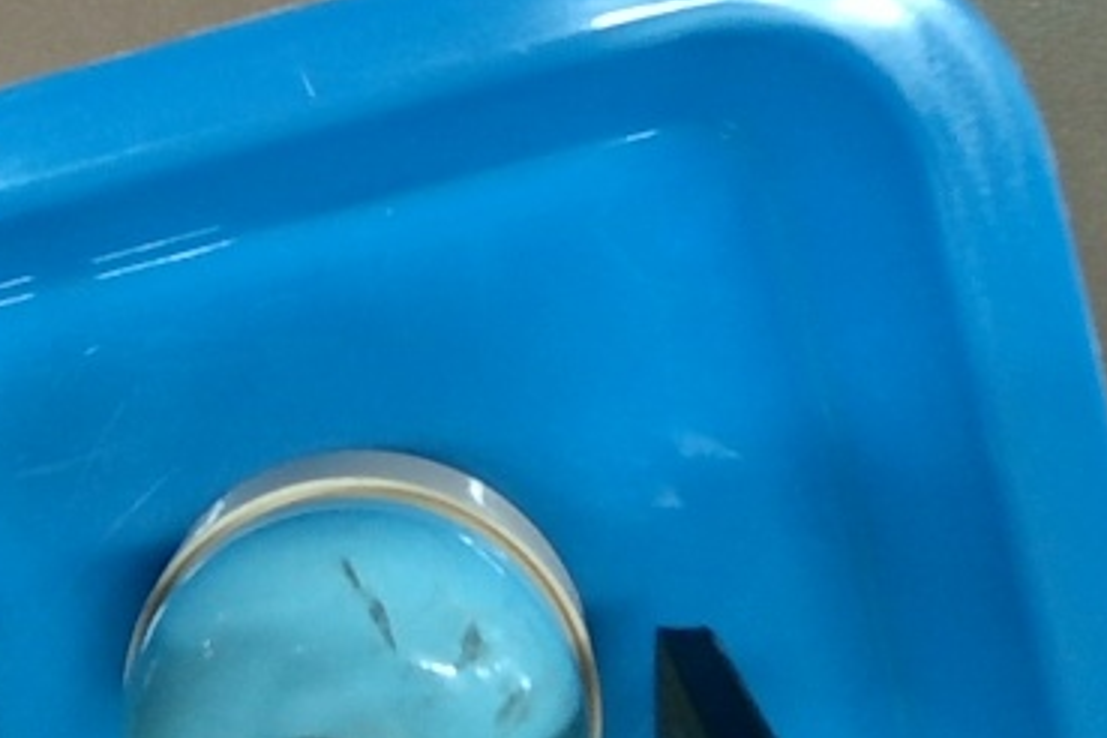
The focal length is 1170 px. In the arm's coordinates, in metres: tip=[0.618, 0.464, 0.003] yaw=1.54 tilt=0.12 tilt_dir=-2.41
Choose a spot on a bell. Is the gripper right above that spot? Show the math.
Bell: pixel (361, 703)
Where the gripper would land: (317, 654)
Error right in the picture ~ 0.010 m
Error up in the picture ~ 0.007 m (measured in the arm's xy plane; from this camera angle, the point appears below the landing spot)
Picture right, in the arm's axes = (cos(yaw), sin(yaw)) = (cos(1.54), sin(1.54)) = (0.031, 1.000)
Picture up, in the arm's axes = (-sin(yaw), cos(yaw)) = (-1.000, 0.031)
Move = error right * picture right + error up * picture up = 0.010 * (0.031, 1.000) + 0.007 * (-1.000, 0.031) = (-0.007, 0.010) m
Goal = tip + move = (0.618, 0.464) + (-0.007, 0.010) = (0.611, 0.474) m
Distance to move = sqrt((-0.007)**2 + 0.010**2) = 0.012 m
Lined up (within 0.02 m)? 0.012 < 0.02, so yes
